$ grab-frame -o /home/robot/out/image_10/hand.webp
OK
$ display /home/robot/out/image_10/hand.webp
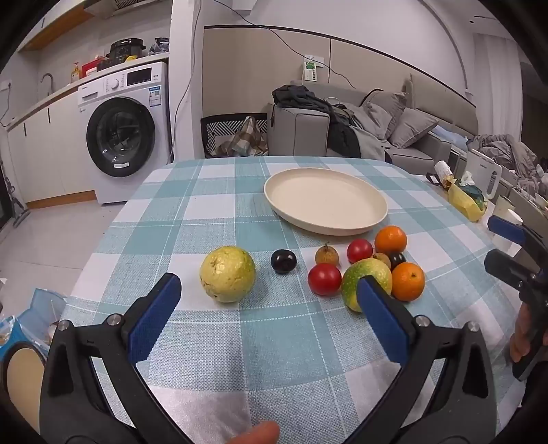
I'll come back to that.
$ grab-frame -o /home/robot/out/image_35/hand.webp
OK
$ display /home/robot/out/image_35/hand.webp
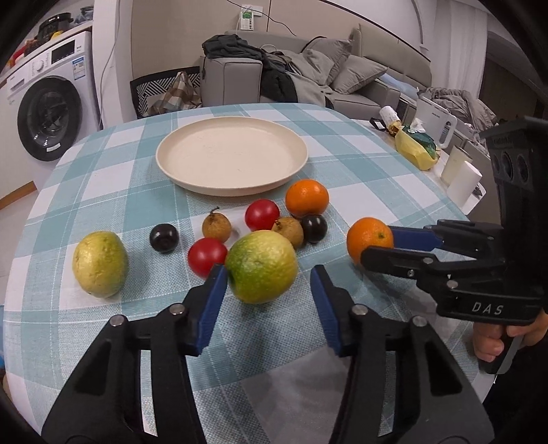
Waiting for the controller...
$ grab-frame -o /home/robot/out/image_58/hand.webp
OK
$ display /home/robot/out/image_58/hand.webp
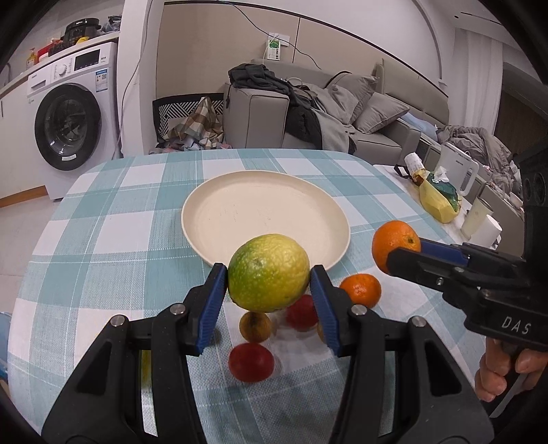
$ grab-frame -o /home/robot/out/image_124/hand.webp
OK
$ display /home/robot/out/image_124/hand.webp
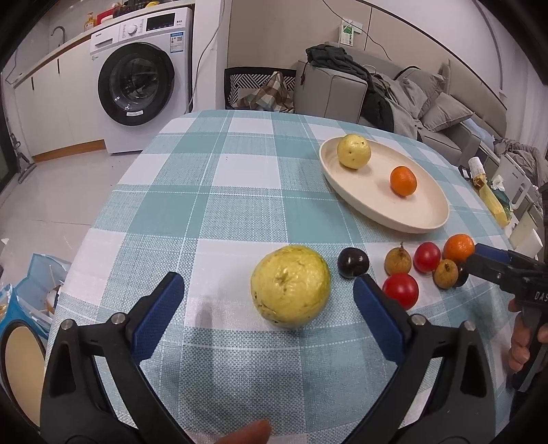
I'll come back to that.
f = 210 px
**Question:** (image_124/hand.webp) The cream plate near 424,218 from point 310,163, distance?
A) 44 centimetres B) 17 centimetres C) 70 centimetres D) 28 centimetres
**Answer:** B) 17 centimetres

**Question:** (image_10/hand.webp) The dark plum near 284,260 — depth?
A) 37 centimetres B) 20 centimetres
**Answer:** B) 20 centimetres

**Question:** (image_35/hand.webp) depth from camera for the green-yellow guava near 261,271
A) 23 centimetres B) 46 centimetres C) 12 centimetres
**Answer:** C) 12 centimetres

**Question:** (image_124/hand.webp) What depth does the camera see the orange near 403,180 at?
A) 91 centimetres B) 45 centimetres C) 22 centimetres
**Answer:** C) 22 centimetres

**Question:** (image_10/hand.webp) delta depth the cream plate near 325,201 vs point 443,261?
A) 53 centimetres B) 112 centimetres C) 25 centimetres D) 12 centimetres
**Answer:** D) 12 centimetres

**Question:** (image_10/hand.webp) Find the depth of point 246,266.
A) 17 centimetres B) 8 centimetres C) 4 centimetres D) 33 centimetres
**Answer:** A) 17 centimetres

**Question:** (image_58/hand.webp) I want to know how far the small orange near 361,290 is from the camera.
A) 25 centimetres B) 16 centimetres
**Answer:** B) 16 centimetres

